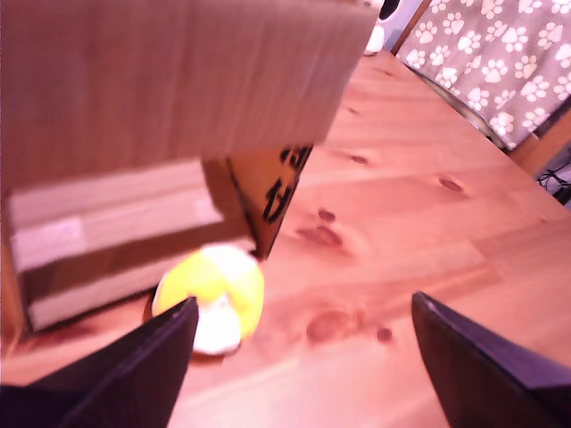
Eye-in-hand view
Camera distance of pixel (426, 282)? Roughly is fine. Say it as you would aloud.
two hundred ninety-seven millimetres
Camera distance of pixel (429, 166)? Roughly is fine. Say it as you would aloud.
four hundred fifteen millimetres
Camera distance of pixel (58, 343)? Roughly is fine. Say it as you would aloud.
one hundred ninety-four millimetres
